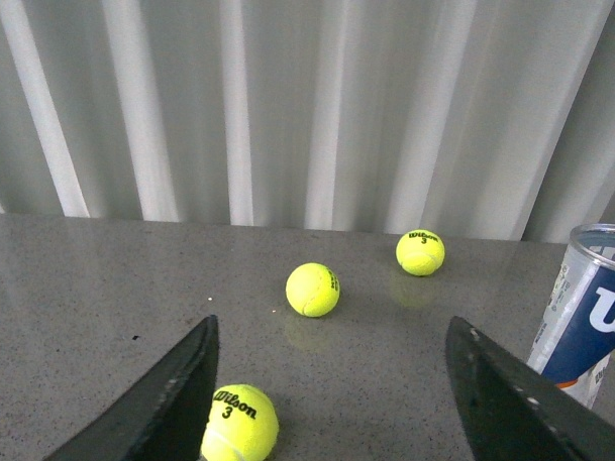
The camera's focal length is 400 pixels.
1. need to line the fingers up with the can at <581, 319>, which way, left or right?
Right.
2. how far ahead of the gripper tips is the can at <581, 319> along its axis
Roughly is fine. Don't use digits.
One hundred forty-two millimetres.
